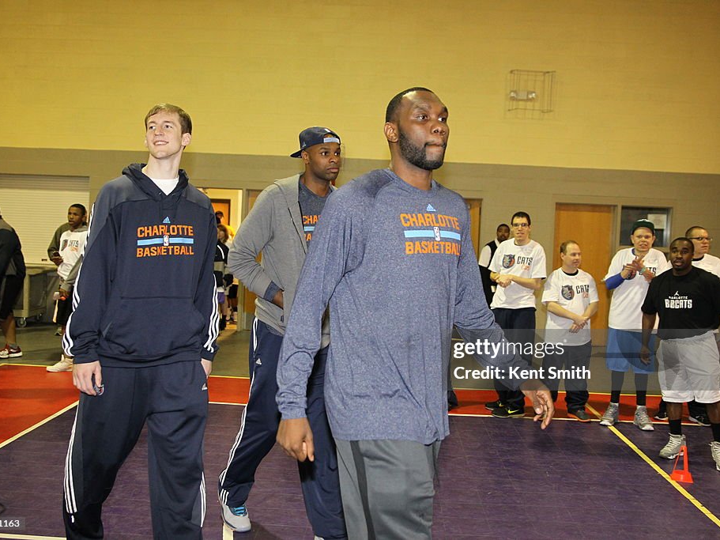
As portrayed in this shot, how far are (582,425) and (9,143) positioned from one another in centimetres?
1139

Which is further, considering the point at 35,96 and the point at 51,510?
the point at 35,96

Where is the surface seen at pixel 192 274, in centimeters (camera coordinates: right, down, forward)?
(-76, 2, 330)

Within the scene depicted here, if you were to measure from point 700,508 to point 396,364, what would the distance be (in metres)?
3.60

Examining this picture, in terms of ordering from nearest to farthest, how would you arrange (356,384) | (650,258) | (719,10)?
(356,384) → (650,258) → (719,10)

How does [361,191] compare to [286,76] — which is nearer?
[361,191]

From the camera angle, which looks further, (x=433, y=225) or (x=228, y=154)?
(x=228, y=154)

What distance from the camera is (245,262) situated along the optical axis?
13.5 ft

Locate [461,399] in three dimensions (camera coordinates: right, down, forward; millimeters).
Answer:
(1172, 1490, 8371)

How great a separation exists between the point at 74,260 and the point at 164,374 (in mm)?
7025

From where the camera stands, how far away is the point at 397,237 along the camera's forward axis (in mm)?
2617

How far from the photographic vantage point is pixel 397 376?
255 centimetres

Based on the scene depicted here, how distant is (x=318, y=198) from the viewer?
4165 millimetres

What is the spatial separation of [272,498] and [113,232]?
245 centimetres

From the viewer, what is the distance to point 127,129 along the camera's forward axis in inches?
528

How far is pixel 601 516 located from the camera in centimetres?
479

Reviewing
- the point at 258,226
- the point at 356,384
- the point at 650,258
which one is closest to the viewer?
the point at 356,384

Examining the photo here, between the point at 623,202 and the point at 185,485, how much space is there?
1173 centimetres

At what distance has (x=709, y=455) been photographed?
21.1 feet

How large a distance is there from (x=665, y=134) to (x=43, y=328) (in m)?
11.6

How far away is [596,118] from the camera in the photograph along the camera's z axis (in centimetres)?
1322

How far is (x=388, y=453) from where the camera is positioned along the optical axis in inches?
98.8

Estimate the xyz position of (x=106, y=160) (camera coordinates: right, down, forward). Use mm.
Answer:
(-4667, -2021, 13416)
